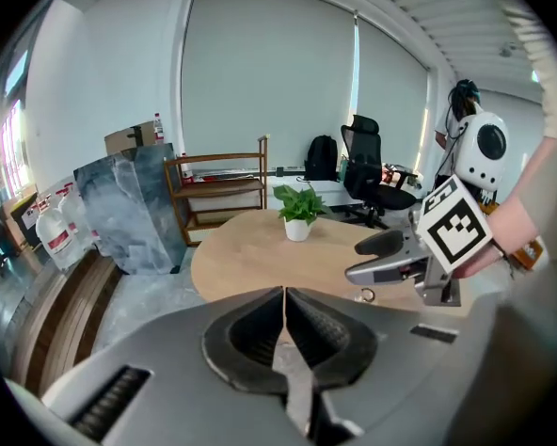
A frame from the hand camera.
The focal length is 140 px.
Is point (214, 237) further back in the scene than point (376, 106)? nope
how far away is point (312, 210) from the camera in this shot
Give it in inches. 17.6 in
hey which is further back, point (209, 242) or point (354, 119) point (354, 119)
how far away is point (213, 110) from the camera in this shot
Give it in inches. 39.2 in
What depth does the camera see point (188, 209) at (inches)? 48.2 in
